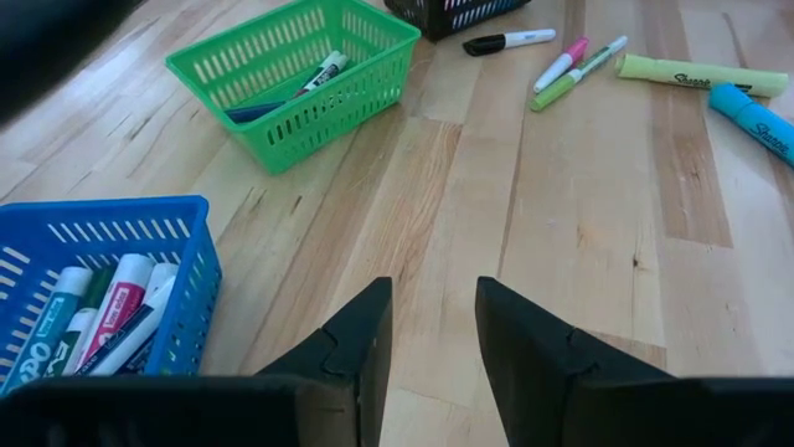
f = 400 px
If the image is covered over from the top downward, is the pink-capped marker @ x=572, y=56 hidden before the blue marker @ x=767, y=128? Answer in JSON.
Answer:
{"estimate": "yes"}
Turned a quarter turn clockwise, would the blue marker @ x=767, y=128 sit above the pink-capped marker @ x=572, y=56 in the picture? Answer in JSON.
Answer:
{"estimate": "no"}
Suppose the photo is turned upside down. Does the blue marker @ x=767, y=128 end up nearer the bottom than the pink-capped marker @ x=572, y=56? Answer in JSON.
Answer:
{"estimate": "no"}
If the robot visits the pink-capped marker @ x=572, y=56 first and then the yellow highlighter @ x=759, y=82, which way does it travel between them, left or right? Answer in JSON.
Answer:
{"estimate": "right"}
